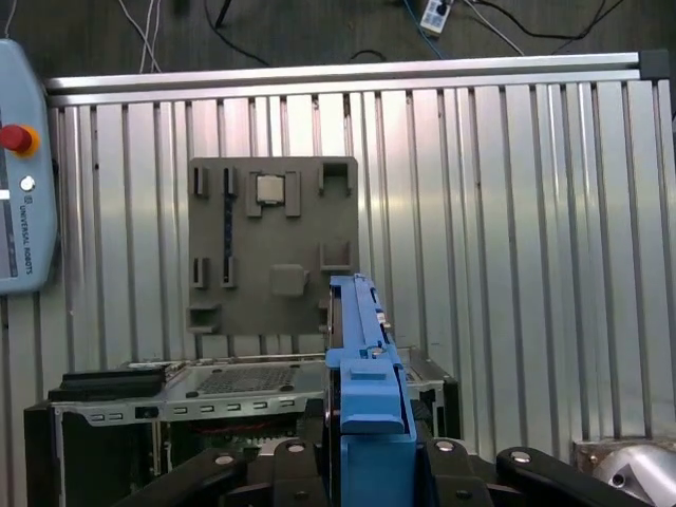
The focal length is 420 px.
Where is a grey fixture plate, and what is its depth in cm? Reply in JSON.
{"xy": [275, 244], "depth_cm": 51.5}
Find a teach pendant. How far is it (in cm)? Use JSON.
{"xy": [21, 180], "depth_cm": 48.2}
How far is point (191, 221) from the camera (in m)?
0.515
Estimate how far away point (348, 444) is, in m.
0.119
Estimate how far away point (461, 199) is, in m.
0.532
